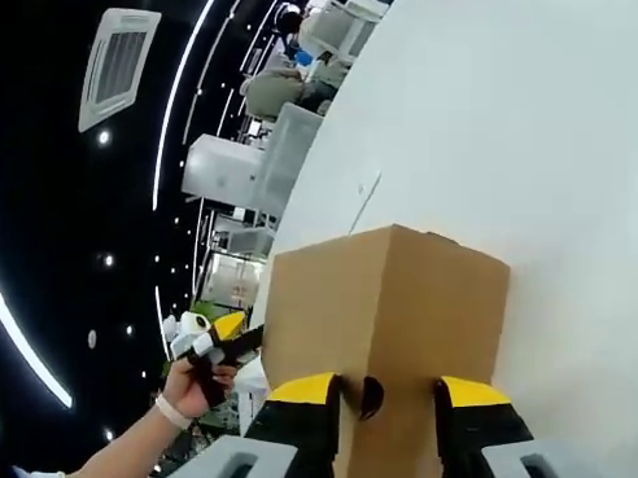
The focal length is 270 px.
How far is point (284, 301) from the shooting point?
0.877 feet

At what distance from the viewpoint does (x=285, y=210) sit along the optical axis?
106.2cm

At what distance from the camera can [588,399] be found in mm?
64

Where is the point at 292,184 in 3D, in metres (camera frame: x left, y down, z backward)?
(0.109, -0.214, -1.065)

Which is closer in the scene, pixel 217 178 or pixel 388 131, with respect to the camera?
pixel 388 131

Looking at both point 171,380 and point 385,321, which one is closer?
point 385,321

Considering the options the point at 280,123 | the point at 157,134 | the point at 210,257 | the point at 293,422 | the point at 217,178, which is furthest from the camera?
the point at 210,257

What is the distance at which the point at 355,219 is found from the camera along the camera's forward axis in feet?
1.274

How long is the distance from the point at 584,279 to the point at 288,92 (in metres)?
2.711

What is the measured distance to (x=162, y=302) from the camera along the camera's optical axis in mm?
5290

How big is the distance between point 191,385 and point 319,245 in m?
0.330

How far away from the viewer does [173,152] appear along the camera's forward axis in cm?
471.1

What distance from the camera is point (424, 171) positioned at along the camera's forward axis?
0.256 metres

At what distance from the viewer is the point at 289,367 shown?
0.201m

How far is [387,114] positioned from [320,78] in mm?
2584

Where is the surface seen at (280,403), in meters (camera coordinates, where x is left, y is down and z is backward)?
(0.016, 0.058, -0.085)

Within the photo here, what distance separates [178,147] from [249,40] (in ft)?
9.168

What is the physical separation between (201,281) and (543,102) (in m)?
6.924

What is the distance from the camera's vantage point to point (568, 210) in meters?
0.105

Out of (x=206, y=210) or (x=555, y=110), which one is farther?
(x=206, y=210)

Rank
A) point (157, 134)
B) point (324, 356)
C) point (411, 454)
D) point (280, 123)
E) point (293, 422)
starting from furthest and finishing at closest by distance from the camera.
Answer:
1. point (157, 134)
2. point (280, 123)
3. point (324, 356)
4. point (411, 454)
5. point (293, 422)

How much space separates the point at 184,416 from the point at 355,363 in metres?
0.412

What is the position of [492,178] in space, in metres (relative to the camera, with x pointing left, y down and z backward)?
(-0.125, -0.048, -0.169)
